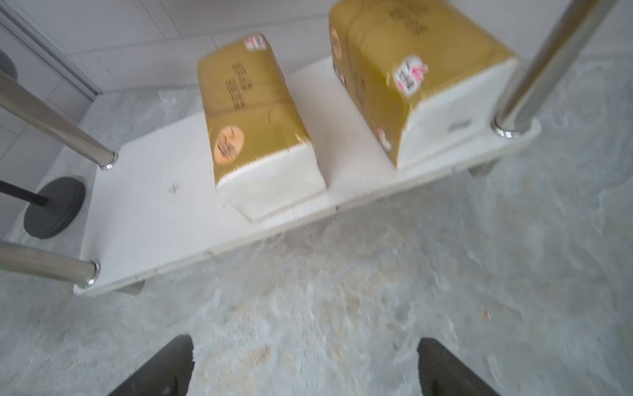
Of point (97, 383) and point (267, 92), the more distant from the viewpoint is point (97, 383).
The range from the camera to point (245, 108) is 19.5 cm.
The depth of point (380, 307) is 24.3 cm.
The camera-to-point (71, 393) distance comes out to 26.8 cm.
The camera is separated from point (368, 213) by 29.0 cm.
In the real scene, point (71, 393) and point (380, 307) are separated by 39.9 cm, point to point.
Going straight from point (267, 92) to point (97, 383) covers 38.5 cm.
